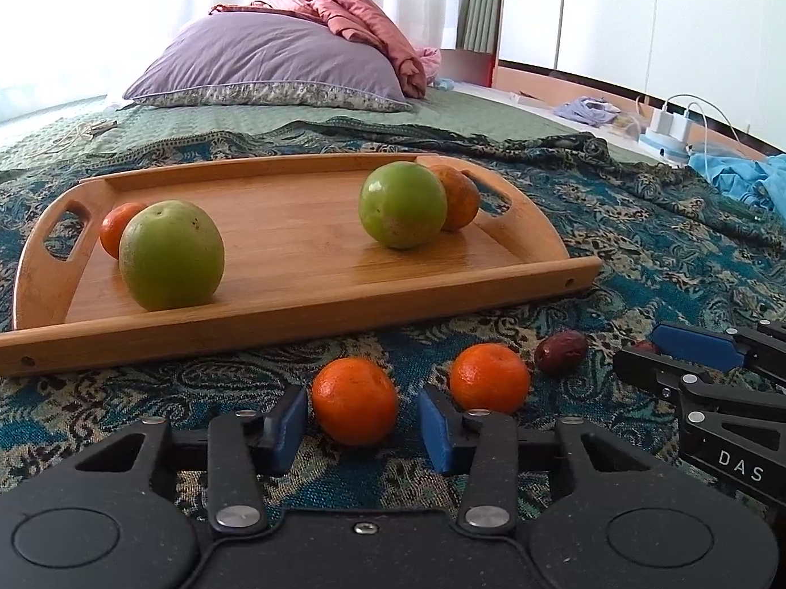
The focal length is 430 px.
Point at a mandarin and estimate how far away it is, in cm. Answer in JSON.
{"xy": [355, 409], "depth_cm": 14.7}
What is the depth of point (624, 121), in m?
0.983
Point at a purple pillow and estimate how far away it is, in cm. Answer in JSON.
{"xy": [265, 67], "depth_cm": 84.8}
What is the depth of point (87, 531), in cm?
4.8
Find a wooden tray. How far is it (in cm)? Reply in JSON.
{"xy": [311, 325], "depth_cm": 20.5}
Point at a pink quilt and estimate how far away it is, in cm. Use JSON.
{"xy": [368, 19], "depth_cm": 98.4}
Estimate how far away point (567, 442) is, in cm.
8.3
